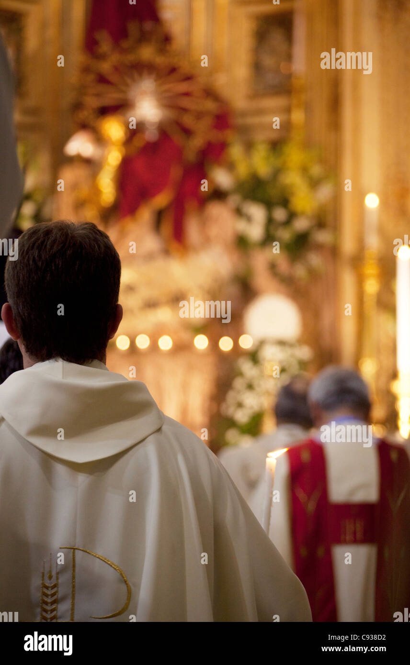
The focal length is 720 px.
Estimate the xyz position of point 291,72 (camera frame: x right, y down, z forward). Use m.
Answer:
(0.86, -2.58, 7.13)

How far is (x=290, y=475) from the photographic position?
2.65 metres

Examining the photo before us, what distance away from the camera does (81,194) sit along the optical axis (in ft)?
22.6

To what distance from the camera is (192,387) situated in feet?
22.3

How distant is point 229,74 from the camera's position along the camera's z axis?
7250 mm

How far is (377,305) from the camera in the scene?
21.7 ft

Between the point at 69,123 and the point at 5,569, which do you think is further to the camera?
the point at 69,123

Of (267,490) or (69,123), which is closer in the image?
(267,490)

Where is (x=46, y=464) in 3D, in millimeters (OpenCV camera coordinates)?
(-265, 221, 1202)

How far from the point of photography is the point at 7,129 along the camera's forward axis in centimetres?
112

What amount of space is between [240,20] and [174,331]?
3236mm

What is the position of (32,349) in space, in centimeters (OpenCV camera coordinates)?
(-30, 3, 126)

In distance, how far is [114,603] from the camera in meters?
1.20

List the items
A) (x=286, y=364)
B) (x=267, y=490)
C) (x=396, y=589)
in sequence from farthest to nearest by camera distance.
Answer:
(x=286, y=364) > (x=396, y=589) > (x=267, y=490)

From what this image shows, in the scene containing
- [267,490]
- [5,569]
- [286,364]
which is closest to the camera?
[5,569]

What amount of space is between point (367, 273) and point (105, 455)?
551 cm

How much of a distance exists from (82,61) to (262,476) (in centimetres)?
507

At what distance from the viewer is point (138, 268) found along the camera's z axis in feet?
22.6

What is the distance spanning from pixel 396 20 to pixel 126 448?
6.66 m

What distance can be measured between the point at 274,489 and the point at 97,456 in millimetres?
1577

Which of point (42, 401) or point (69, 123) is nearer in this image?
point (42, 401)

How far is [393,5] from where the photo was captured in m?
6.80

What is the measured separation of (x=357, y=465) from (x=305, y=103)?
17.0 ft
